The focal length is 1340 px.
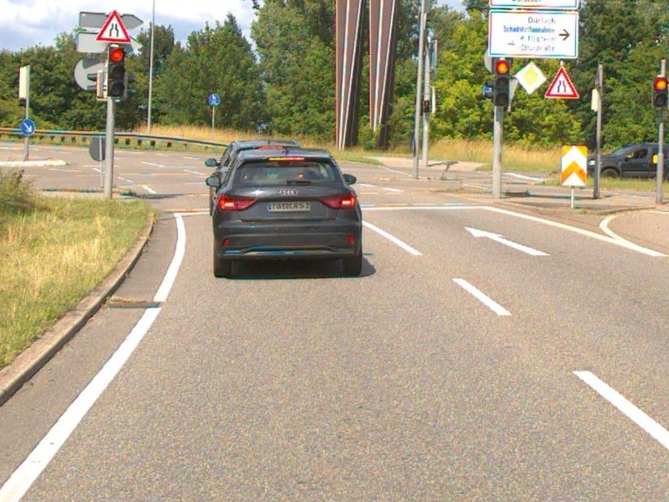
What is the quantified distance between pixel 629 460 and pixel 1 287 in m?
7.16

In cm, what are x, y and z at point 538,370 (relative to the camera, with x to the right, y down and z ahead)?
(140, 77, 924)

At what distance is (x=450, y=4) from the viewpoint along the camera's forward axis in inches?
1300

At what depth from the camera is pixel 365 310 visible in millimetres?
12382

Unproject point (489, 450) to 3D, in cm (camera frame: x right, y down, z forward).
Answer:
(79, 96, 688)

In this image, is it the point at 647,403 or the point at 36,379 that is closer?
the point at 647,403

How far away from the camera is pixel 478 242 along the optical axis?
19999mm

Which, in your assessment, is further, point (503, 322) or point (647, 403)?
point (503, 322)

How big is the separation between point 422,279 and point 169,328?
439cm

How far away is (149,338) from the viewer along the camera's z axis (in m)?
10.7

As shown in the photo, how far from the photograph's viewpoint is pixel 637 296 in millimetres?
13577

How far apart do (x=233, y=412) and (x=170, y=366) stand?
1.72 m

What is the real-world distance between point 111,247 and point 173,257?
3.11ft

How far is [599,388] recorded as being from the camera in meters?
8.47

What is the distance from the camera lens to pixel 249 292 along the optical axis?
14.1 metres

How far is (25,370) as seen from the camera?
8.82 meters

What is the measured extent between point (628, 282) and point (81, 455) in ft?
30.6

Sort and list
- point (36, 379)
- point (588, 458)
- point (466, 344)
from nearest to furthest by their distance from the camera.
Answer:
point (588, 458)
point (36, 379)
point (466, 344)

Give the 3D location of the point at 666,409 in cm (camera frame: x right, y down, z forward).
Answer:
(196, 89, 797)

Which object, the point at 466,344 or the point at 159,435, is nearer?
the point at 159,435

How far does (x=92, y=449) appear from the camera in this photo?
271 inches

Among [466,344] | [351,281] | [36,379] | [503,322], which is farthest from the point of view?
[351,281]

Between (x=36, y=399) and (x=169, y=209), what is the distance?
68.1 ft
